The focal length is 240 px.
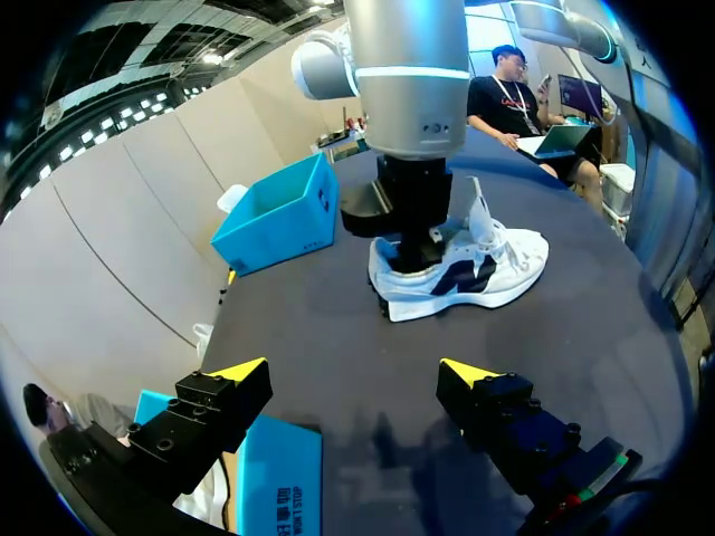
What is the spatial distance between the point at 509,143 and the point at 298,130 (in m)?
2.13

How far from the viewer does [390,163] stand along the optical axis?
8.03 inches

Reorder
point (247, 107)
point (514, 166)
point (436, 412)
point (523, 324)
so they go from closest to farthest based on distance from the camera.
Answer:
point (436, 412), point (523, 324), point (514, 166), point (247, 107)

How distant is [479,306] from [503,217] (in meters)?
0.23

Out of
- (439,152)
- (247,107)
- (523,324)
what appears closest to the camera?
(439,152)

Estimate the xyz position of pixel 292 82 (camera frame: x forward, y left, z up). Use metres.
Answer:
(1.791, 0.658, 1.990)

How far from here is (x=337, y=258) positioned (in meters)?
0.52

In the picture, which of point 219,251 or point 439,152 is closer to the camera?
point 439,152

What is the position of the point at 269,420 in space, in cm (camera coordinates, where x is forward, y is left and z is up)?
(19.5, 8.7, -14.9)

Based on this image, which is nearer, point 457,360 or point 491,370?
point 491,370

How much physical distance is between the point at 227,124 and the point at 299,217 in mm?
2434

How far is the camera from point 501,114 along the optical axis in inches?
38.73

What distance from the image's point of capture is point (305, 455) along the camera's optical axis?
0.714 ft

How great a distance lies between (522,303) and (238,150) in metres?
2.81

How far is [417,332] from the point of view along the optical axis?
0.33 metres

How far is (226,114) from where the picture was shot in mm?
1862

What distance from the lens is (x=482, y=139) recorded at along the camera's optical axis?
0.72 metres

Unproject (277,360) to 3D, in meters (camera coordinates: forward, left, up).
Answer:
(0.383, 0.138, -0.153)

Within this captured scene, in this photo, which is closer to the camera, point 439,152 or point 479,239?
point 439,152

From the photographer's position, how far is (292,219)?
0.50 meters

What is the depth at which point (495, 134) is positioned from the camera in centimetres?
101.3

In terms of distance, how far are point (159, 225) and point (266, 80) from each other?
1.85 m

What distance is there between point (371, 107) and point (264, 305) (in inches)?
18.01
